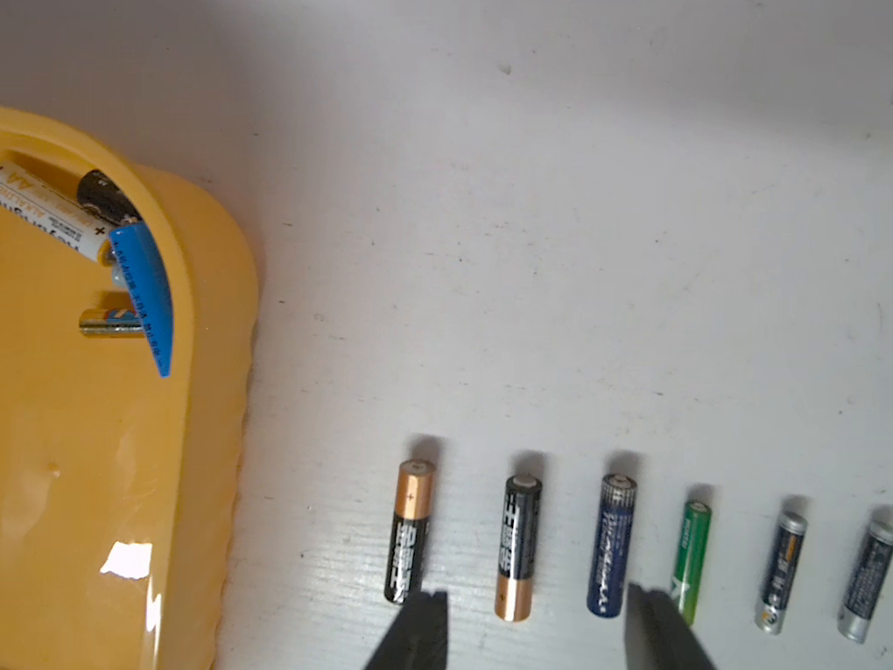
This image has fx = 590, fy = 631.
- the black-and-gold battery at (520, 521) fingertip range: 123 mm
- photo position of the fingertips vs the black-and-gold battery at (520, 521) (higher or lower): lower
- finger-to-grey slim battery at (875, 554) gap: 185 mm
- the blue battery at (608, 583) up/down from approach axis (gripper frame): down: 100 mm
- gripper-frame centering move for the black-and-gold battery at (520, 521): left: 4 mm, down: 79 mm
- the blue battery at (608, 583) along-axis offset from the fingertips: 86 mm
